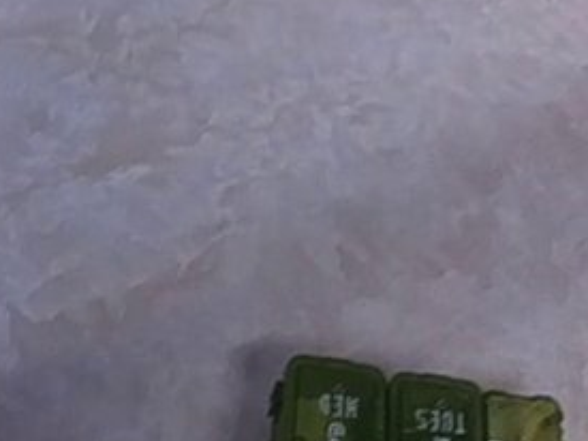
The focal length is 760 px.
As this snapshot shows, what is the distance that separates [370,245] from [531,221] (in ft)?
0.234

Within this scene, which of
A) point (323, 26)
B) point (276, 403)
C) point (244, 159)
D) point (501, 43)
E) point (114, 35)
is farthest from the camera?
point (501, 43)

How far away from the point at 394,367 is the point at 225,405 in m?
0.057

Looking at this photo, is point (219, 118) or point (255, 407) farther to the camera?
point (219, 118)

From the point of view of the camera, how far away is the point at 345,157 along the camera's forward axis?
284 millimetres

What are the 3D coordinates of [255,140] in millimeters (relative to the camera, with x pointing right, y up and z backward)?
(-14, 30, -279)

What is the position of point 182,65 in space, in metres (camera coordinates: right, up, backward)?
(-0.044, 0.061, -0.291)

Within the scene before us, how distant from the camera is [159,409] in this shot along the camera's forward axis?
21.1 cm

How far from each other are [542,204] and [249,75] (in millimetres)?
129

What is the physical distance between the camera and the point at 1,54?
0.271 m

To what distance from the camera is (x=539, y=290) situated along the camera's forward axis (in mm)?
270

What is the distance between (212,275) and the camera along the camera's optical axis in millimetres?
241

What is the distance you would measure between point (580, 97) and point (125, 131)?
216 mm

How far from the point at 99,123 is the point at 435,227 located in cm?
12.8

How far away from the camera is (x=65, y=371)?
21.0 cm

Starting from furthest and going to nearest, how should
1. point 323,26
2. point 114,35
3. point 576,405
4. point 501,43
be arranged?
1. point 501,43
2. point 323,26
3. point 114,35
4. point 576,405

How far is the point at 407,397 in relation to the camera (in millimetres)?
205

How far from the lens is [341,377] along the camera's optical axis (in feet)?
0.666

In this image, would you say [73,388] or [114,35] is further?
[114,35]

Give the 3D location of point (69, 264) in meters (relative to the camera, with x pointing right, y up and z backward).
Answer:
(-0.070, -0.014, -0.230)

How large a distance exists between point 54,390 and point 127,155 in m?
0.090

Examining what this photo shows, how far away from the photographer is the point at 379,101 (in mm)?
307

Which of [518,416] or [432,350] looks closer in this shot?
[518,416]
